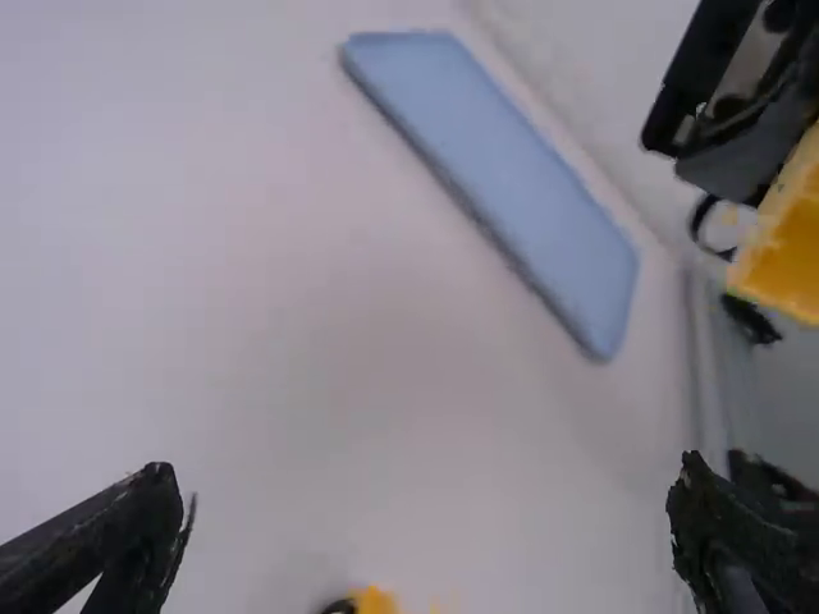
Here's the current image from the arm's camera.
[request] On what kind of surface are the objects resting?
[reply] A plain, pale, whitish surface.
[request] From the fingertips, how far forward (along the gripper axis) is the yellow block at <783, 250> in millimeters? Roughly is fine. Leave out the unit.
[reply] 53
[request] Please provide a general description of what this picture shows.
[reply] The picture is a blurry close view from a robot's wrist or a hand-held gripper, showing dark gripper fingers at the lower corners, a flat blue object on a pale surface, and black and yellow items near the edges.
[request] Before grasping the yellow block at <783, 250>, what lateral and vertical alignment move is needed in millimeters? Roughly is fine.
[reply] 95 right and 30 up
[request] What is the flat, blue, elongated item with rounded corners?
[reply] It appears to be a flat blue slab or tray-like object, although its exact identity is unclear.
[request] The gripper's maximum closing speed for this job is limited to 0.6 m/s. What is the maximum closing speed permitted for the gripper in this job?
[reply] The maximum permitted closing speed is 0.6 m/s.
